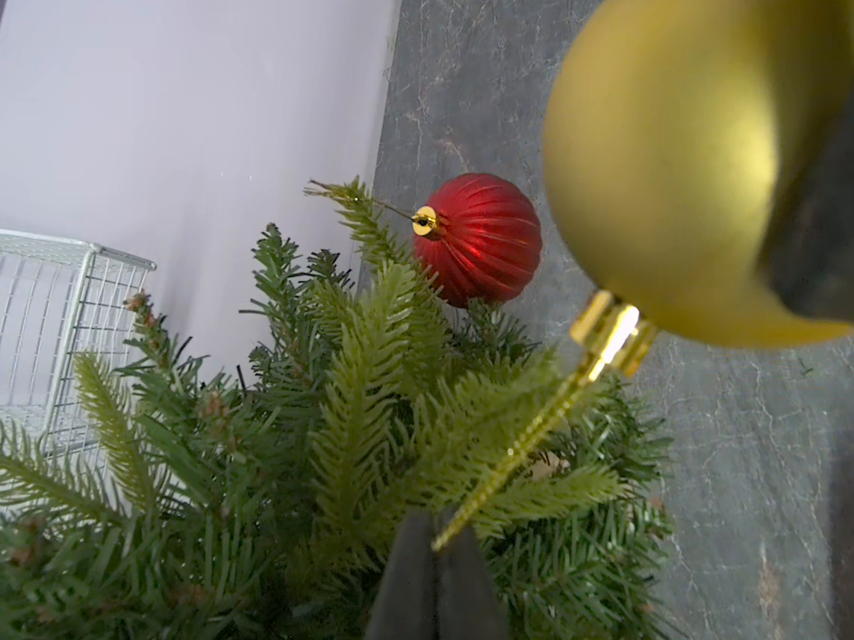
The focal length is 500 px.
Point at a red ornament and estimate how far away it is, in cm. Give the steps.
Pixel: (475, 225)
Opposite edges: (469, 174), (484, 298)
Size in the image = √((484 − 469)² + (298 − 174)²) = 125 px
Actual size ≈ 5.0 cm
Distance from the camera = focal length × actual size / size in the image = 500 × 5.0 / 125 = 20.0 cm
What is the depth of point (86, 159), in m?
0.422
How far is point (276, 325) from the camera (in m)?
0.216
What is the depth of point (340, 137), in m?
0.619
